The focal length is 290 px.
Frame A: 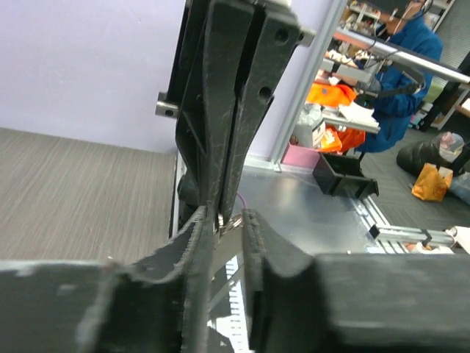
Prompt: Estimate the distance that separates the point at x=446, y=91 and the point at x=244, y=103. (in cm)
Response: 486.0 cm

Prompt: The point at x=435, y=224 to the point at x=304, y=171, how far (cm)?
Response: 220.1 cm

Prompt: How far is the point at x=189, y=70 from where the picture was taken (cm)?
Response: 18.2 cm

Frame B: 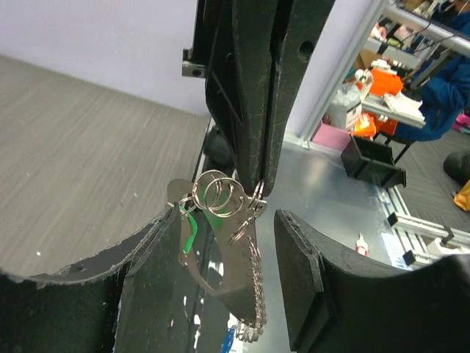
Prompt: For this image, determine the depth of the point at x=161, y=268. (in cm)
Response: 10.1 cm

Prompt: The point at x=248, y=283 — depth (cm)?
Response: 17.3 cm

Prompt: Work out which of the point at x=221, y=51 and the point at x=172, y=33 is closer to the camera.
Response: the point at x=221, y=51

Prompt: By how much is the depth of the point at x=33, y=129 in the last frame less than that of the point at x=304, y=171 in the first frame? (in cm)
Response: 29.9 cm

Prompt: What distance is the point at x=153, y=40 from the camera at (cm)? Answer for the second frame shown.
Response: 73.4 cm

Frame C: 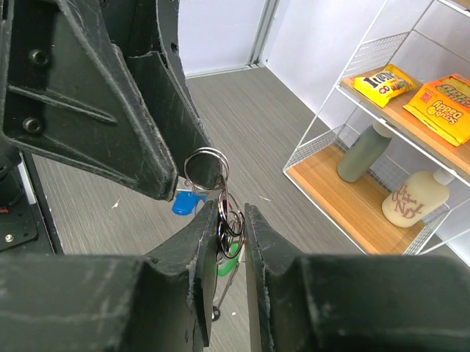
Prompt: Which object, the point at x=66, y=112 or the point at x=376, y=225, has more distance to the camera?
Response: the point at x=376, y=225

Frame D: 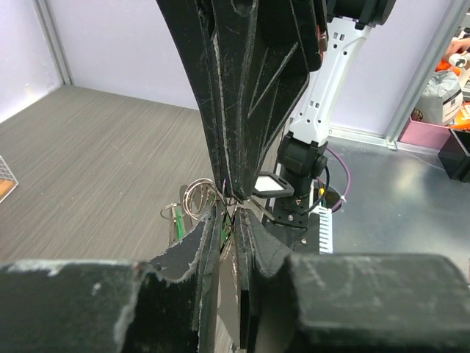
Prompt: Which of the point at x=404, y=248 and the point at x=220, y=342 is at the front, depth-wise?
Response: the point at x=220, y=342

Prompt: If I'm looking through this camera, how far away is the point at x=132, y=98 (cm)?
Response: 87.2 cm

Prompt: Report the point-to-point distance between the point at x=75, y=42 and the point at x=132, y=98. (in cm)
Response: 22.2 cm

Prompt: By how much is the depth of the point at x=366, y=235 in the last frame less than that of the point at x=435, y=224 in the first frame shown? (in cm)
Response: 190.2 cm

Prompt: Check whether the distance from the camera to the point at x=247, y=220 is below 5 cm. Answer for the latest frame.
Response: no

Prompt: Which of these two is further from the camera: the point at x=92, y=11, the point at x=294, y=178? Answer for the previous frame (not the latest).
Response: the point at x=294, y=178

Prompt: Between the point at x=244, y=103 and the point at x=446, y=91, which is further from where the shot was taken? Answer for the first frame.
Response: the point at x=446, y=91

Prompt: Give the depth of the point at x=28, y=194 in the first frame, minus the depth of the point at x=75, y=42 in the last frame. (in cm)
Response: -27.5 cm

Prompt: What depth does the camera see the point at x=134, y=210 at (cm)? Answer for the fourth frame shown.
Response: 55.2 cm

